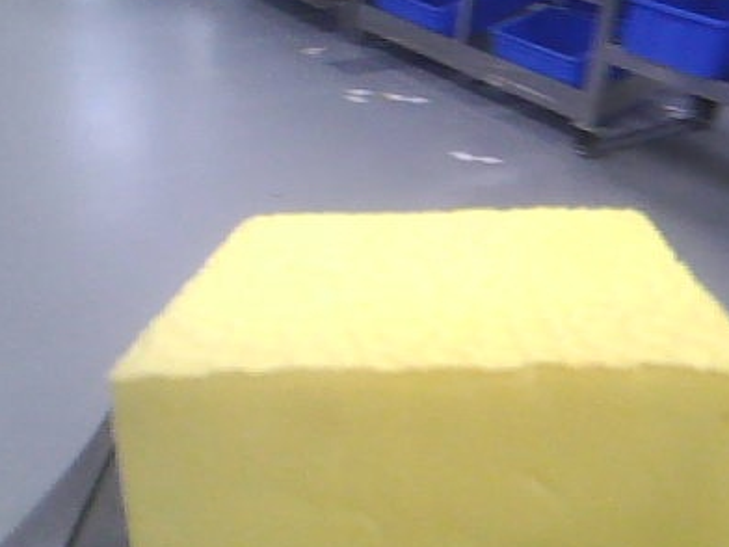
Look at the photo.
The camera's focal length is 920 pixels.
Could you estimate how far the surface at (x=341, y=125) is from the camera?
2.86 m
Please tell me whether the surface at (x=540, y=90) or the surface at (x=495, y=287) is farther from the camera.
the surface at (x=540, y=90)
Who's closer to the camera, the surface at (x=302, y=423) or the surface at (x=495, y=196)?
the surface at (x=302, y=423)
how far the yellow foam block @ (x=437, y=451) from the surface at (x=170, y=170)
2.48 m
